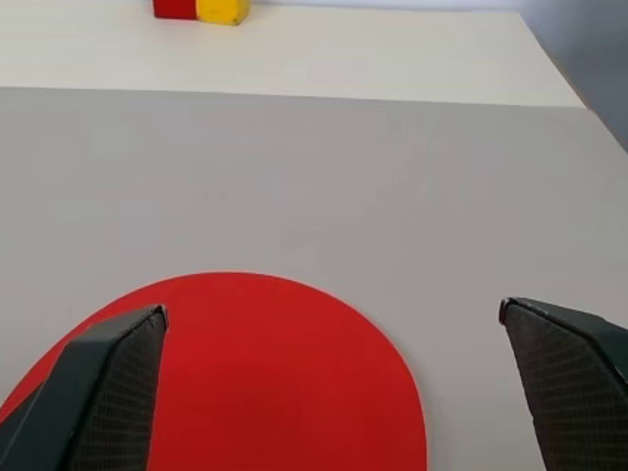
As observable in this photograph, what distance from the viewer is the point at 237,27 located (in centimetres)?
59.9

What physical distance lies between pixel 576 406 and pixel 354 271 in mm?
205

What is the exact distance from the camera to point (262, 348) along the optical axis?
0.766ft

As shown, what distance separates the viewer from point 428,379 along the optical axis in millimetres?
230

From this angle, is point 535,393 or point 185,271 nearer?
point 535,393

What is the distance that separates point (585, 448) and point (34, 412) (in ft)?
0.227

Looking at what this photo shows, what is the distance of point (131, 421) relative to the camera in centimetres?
7.8

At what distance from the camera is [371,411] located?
212 mm

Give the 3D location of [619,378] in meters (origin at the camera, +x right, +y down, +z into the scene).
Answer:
(0.037, 0.017, 0.072)

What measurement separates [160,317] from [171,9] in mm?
564

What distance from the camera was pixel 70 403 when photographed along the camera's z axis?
0.211ft

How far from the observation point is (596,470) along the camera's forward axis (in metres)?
0.075

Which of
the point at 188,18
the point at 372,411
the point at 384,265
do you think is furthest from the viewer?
the point at 188,18

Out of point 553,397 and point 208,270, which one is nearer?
point 553,397

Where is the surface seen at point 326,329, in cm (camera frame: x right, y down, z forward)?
(0.5, 4.0, 24.4)

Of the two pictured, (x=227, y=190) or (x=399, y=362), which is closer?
(x=399, y=362)

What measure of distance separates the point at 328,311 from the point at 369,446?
68 millimetres

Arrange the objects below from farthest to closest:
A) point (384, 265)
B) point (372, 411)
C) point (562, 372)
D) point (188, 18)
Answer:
1. point (188, 18)
2. point (384, 265)
3. point (372, 411)
4. point (562, 372)

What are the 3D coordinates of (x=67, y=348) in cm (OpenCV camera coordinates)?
(-3.3, 1.5, 7.5)

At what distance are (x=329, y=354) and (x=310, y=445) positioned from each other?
42 mm

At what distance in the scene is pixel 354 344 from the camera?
0.239 m

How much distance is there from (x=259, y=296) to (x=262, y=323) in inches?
0.70

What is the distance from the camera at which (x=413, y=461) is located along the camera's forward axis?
197mm
